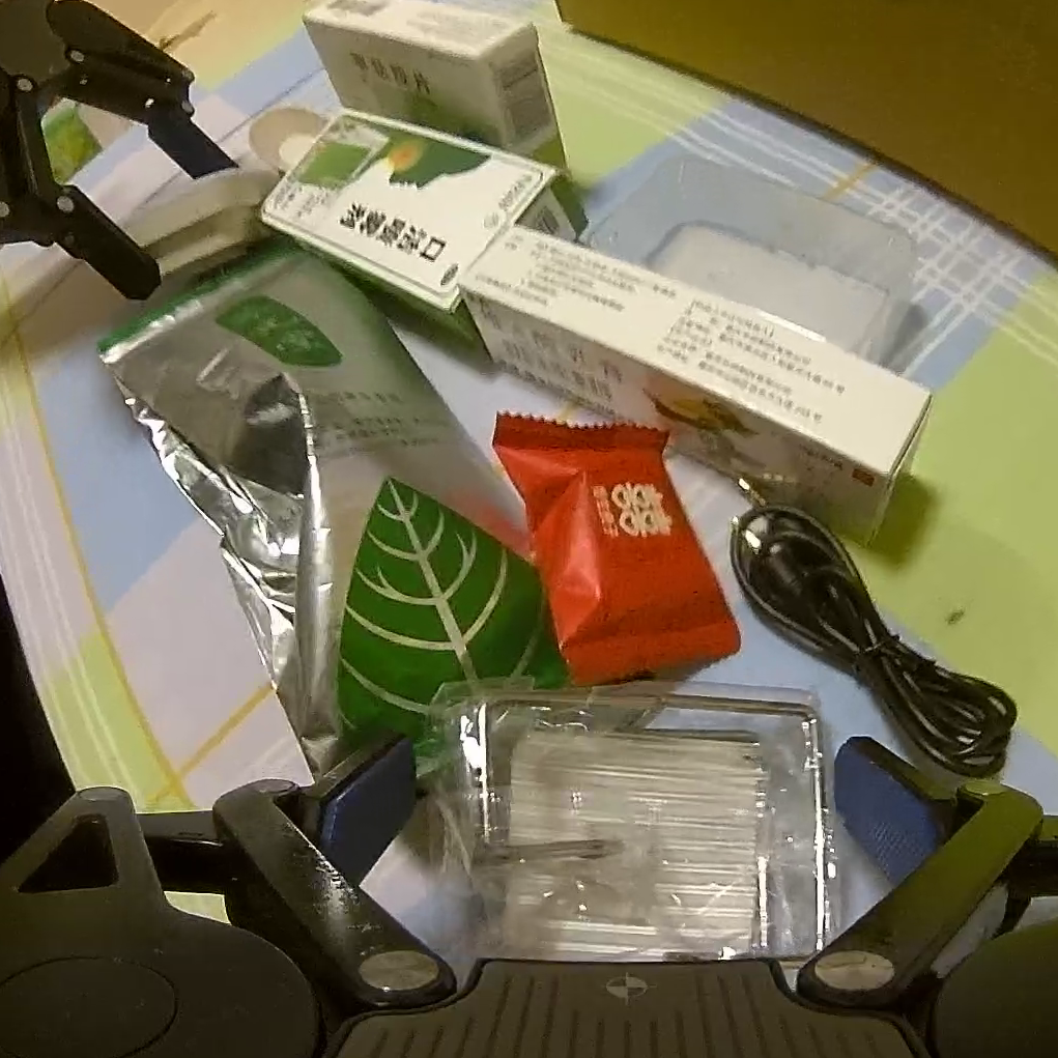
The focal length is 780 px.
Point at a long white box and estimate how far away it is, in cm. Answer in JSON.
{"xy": [701, 374], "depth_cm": 17.7}
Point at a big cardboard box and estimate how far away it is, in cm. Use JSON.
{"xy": [991, 53], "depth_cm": 17.0}
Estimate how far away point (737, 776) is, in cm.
13.4
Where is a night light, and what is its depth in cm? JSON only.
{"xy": [208, 208], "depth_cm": 23.3}
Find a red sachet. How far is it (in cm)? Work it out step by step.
Position in the image: (618, 550)
Edge pixels: (532, 562), (686, 513)
Span in the image = √((686 − 532)² + (562 − 513)²) = 162 px
True span ≈ 3.9 cm
Depth = focal length × true span / span in the image = 780 × 3.9 / 162 = 18.8 cm
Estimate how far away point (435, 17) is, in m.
0.21
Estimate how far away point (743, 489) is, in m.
0.20
